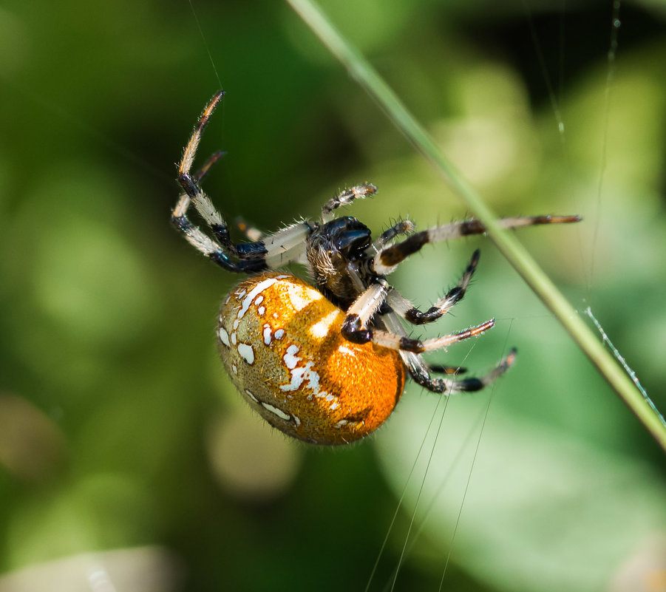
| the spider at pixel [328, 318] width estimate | 21mm. |
